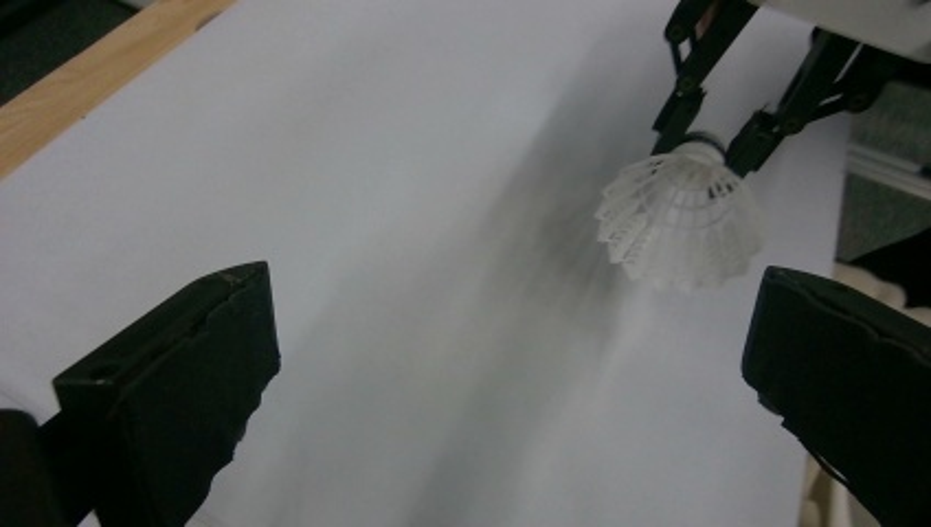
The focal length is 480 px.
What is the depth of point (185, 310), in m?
0.069
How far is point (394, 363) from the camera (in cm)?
25.4
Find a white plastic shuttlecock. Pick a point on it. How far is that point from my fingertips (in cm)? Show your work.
Where the fingertips would meet: pixel (508, 272), depth ~ 11.2 cm
White plastic shuttlecock: pixel (679, 231), depth ~ 22.0 cm
Forward = object depth - fingertip depth = 22.0 - 11.2 = 10.8 cm
Right of the fingertips ~ 8.9 cm
Down from the fingertips ~ -1.7 cm
Total distance = sqrt(forward**2 + right**2 + down**2) = sqrt(10.8**2 + 8.9**2 + (-1.7)**2) = 14.1 cm
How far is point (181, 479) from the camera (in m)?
0.063
